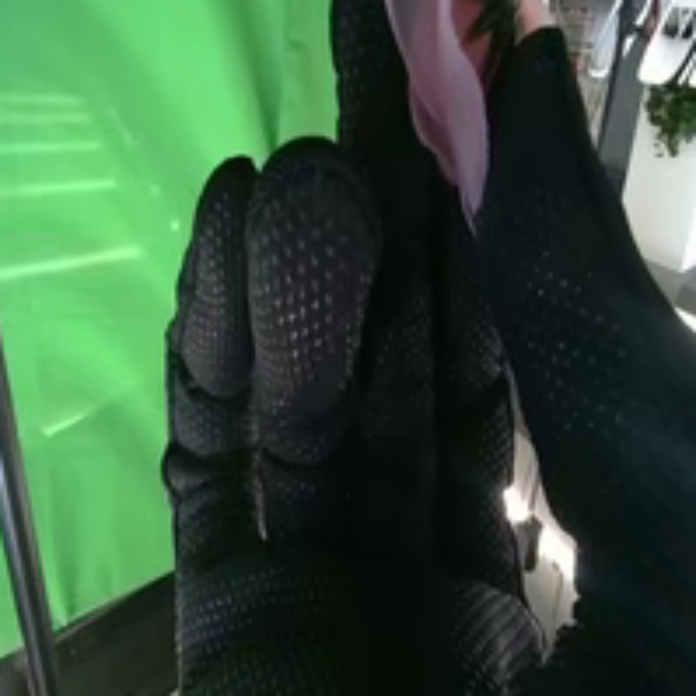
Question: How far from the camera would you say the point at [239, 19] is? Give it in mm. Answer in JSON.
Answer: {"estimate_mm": 1043}

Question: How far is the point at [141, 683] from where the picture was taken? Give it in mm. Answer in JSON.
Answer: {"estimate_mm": 2079}

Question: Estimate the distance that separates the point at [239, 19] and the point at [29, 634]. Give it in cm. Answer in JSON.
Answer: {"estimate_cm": 96}

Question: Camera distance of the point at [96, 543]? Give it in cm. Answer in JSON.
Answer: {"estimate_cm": 114}

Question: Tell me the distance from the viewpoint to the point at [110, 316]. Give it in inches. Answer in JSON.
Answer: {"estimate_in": 41}

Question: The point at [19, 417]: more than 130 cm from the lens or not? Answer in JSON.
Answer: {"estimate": false}

